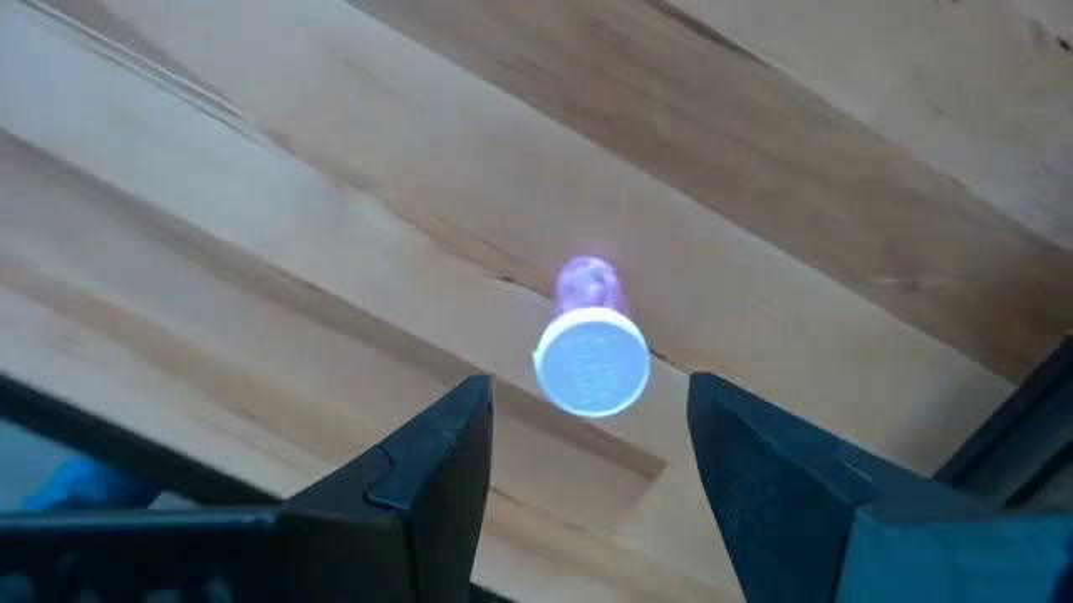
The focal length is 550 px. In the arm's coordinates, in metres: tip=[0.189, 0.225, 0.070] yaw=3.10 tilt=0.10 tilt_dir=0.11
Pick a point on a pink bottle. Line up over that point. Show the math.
Pink bottle: pixel (589, 345)
Spot straight below the gripper: (602, 369)
Error right in the image ≈ -0.003 m
Error up in the image ≈ 0.006 m
Image right, in the arm's axes = (cos(yaw), sin(yaw)) = (cos(3.10), sin(3.10)) = (-0.999, 0.042)
Image up, in the arm's axes = (-sin(yaw), cos(yaw)) = (-0.042, -0.999)
Move = error right * image right + error up * image up = -0.003 * (-0.999, 0.042) + 0.006 * (-0.042, -0.999) = (0.003, -0.006) m
New position = tip + move = (0.189, 0.225) + (0.003, -0.006) = (0.192, 0.219) m
Distance to move = sqrt(0.003^2 + (-0.006)^2) = 0.007 m
Lined up already (within 0.02 m)? 0.007 < 0.02, so yes
